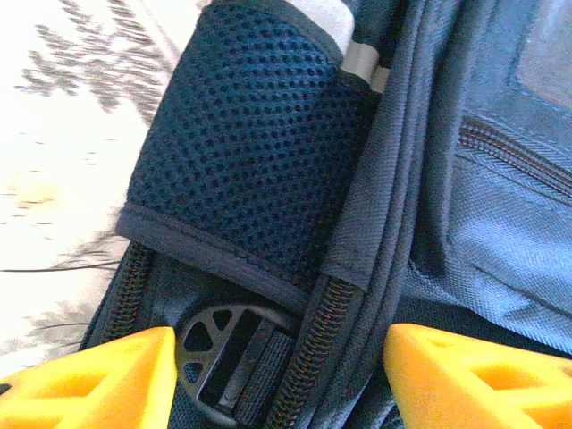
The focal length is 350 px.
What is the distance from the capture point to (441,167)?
96 mm

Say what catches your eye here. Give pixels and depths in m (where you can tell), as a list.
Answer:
- round buckle [223, 344]: 0.087 m
- mesh side pocket [241, 152]

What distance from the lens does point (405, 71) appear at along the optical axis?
0.290 feet

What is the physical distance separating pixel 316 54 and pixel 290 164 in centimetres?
3.0

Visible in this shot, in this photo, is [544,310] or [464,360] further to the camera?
[544,310]

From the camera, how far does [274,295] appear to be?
0.09 metres

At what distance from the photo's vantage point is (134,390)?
67 millimetres

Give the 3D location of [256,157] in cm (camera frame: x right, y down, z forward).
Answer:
(-0.8, -1.4, 8.8)

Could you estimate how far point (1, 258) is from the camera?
0.321 feet

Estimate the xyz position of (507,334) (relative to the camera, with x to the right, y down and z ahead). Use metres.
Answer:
(0.067, 0.037, 0.106)

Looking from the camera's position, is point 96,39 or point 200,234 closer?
point 200,234

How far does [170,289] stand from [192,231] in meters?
0.02

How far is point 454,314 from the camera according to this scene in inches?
4.04

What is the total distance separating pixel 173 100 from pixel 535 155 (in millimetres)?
108

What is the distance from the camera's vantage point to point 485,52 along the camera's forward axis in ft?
0.35

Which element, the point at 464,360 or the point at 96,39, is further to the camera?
the point at 96,39

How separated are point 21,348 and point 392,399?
0.11 m

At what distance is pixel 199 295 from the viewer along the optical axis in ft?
0.30
